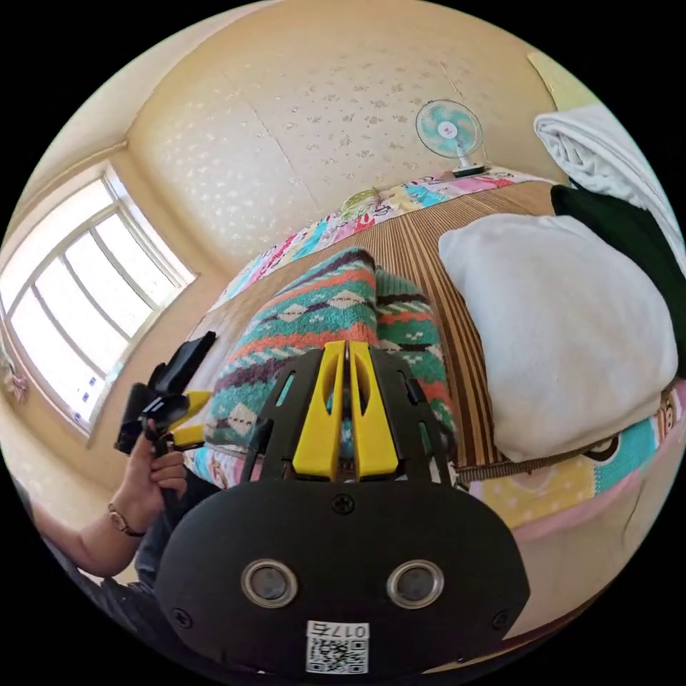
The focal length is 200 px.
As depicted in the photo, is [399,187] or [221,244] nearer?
[399,187]

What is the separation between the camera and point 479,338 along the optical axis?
23.3cm

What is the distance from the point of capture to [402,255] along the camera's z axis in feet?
1.55

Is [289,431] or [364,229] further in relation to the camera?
[364,229]

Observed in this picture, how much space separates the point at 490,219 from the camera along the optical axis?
0.767 feet

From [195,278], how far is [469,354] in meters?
2.41

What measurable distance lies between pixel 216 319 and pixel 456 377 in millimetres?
1248

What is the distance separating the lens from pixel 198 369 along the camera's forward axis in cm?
68.7

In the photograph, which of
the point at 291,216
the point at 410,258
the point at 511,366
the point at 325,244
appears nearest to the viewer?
the point at 511,366

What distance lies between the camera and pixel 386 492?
4.7cm

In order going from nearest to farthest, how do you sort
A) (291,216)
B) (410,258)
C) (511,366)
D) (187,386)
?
(511,366) → (410,258) → (187,386) → (291,216)

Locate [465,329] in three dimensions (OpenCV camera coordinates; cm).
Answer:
(17.2, -3.1, 25.3)

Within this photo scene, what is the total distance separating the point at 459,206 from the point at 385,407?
2.595 ft

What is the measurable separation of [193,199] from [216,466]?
2.42 m

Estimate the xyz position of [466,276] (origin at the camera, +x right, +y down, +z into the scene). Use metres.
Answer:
(0.169, -0.103, 0.237)

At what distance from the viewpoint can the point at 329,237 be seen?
1.02 meters

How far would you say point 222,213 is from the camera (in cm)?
148.5

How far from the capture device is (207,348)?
75.6cm

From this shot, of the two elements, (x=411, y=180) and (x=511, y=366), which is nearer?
(x=511, y=366)

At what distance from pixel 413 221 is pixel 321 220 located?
111.1cm

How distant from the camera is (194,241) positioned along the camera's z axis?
1718mm

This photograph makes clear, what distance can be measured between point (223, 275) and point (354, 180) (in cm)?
171.4

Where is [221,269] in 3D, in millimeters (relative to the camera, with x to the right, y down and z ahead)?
(-1421, -953, 1988)
